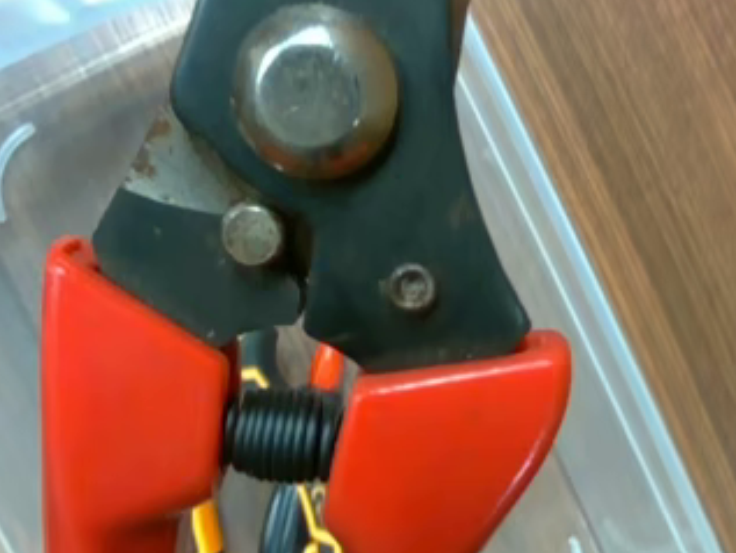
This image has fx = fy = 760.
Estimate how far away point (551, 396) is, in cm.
7.2
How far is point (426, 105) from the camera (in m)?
0.07
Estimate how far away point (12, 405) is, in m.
0.29
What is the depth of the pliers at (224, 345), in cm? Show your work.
Real span ≈ 4.6 cm
Edges: (43, 355), (529, 329)
Span in the image = √((529 − 43)² + (355 − 329)²) = 487 px
Distance from the camera = focal length × real span / span in the image = 760 × 4.6 / 487 = 7.2 cm
